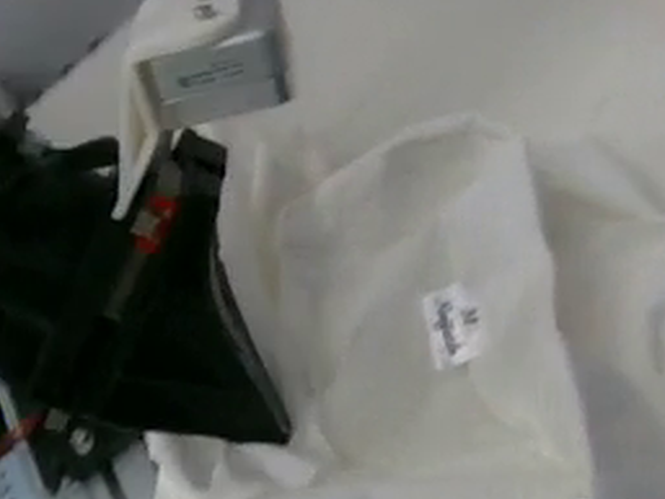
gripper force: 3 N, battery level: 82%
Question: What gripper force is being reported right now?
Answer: 3 N

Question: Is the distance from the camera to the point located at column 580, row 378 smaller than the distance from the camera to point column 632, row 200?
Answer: yes

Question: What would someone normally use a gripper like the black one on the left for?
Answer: It is used to grasp and hold objects so they can be picked up or moved.

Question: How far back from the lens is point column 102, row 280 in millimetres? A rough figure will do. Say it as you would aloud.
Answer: three hundred twenty-five millimetres

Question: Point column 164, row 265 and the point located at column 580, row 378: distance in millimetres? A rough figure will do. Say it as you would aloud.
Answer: one hundred fifty-one millimetres

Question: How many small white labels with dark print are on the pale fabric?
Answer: There is one label on the fabric.

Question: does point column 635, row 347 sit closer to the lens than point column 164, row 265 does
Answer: no

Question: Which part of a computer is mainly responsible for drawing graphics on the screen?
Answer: The graphics processor (GPU)

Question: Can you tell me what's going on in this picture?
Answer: A blurry view shows a black gripper-like device with a red part beside crumpled off-white fabric that has a small printed label on it.

